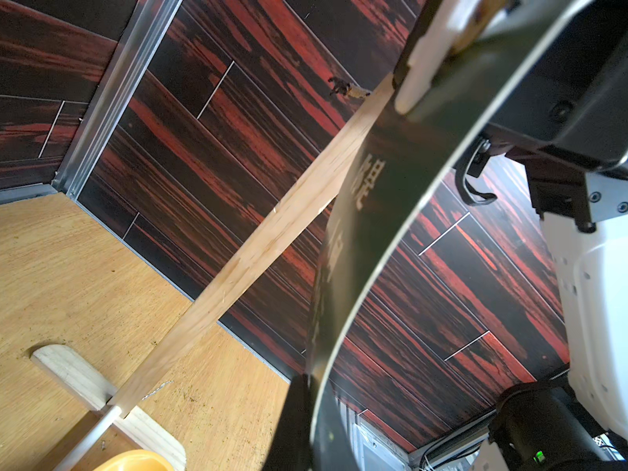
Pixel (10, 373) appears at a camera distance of 272 millimetres.
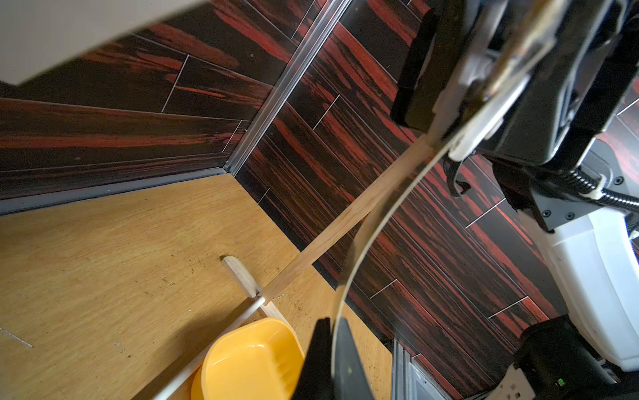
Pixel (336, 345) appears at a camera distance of 70 millimetres.
